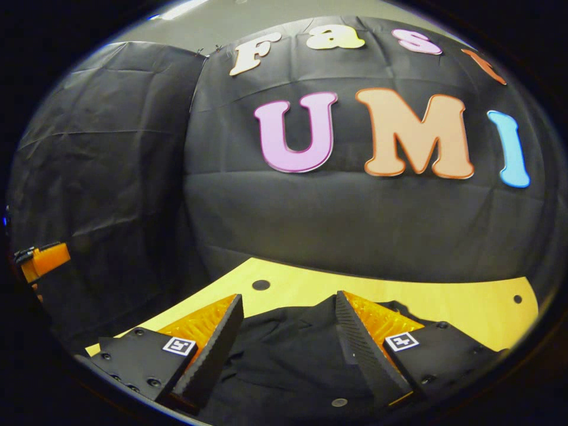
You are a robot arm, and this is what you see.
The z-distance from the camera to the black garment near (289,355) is 0.256 metres.
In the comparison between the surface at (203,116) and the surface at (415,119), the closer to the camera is the surface at (415,119).
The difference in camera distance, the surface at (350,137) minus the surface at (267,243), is -0.214 metres.
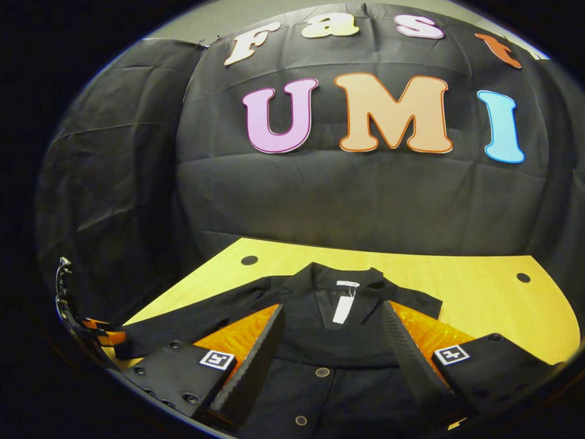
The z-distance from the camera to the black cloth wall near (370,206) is 0.629 metres.
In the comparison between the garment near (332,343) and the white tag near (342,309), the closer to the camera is the garment.
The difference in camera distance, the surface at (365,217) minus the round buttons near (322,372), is 0.418 metres.
